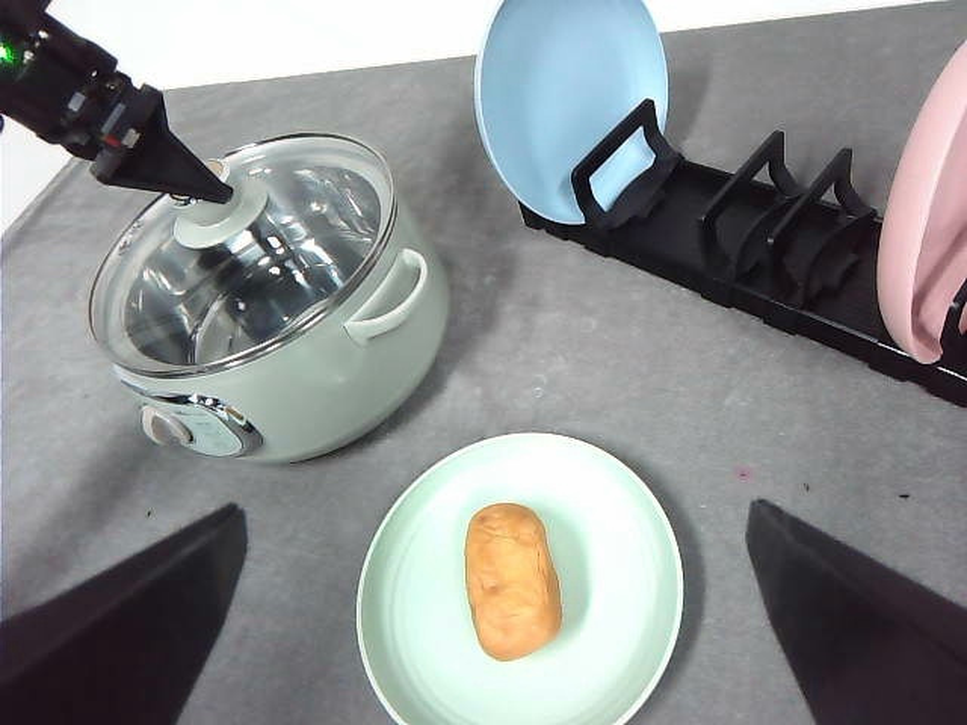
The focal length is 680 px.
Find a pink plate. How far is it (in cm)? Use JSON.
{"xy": [925, 212], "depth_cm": 32.8}
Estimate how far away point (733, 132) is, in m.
0.637
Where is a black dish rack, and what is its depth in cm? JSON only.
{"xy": [783, 256], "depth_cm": 47.3}
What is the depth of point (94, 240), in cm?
82.4
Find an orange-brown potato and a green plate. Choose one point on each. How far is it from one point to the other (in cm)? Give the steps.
Orange-brown potato: at (511, 577), depth ≈ 38.3 cm
Green plate: at (615, 558), depth ≈ 42.2 cm
Offset in the image plane ≈ 6.5 cm
Depth offset = 42.2 − 38.3 = 3.9 cm
Straight-line distance = √(offset in the image plane² + depth offset²) = √(6.5² + 3.9²) = 7.6 cm
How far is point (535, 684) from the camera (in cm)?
39.1
